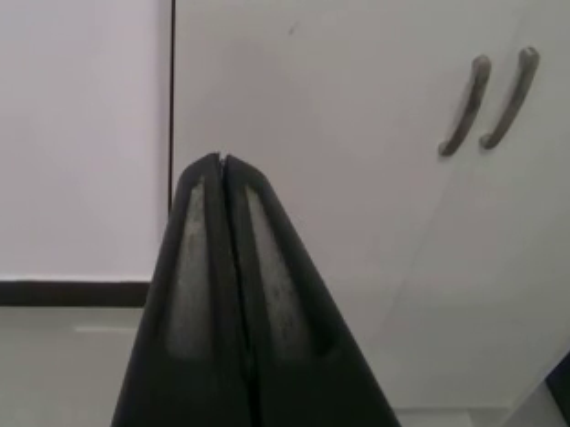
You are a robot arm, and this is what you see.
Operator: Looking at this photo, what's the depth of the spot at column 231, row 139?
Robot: 53.0 centimetres
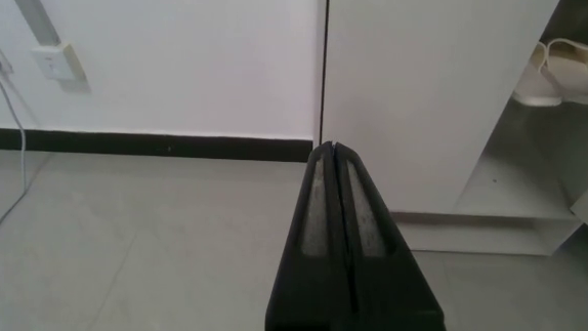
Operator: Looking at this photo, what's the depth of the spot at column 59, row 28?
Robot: 77.1 centimetres
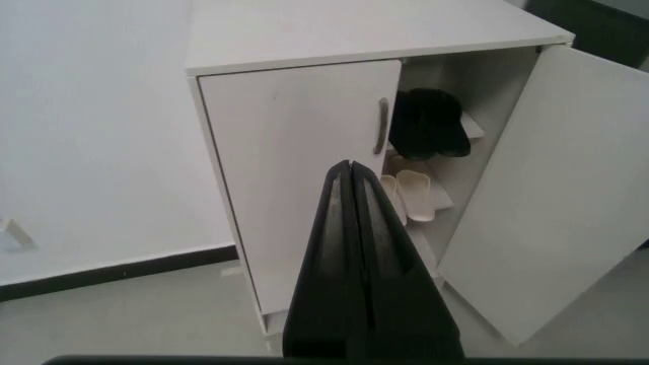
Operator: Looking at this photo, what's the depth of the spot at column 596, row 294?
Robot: 112.7 centimetres
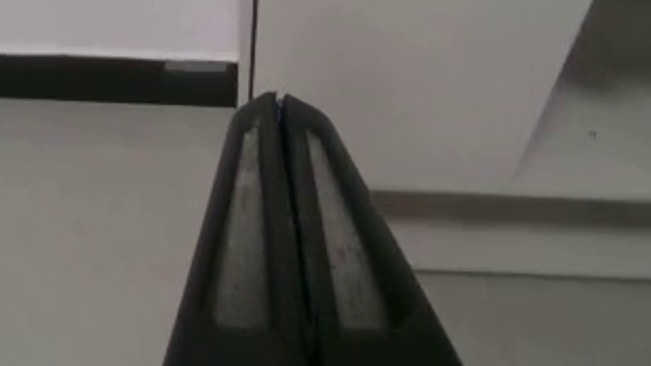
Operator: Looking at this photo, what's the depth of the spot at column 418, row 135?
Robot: 67.4 centimetres
